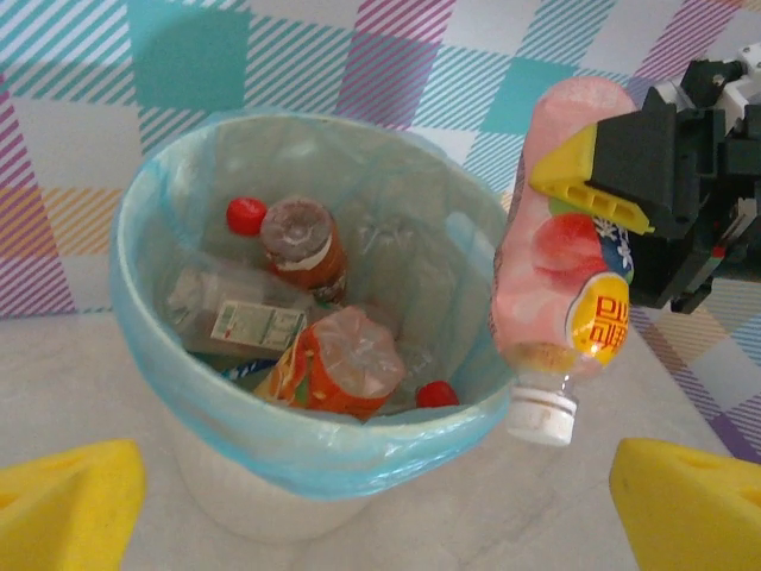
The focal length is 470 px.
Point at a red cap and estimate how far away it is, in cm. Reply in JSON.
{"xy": [246, 213], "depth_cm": 35.3}
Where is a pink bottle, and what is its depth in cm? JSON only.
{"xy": [564, 270], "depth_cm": 21.9}
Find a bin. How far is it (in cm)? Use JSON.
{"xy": [419, 220], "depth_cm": 41.1}
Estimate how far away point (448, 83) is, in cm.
47.0
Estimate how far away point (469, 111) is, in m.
0.506
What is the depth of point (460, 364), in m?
0.369
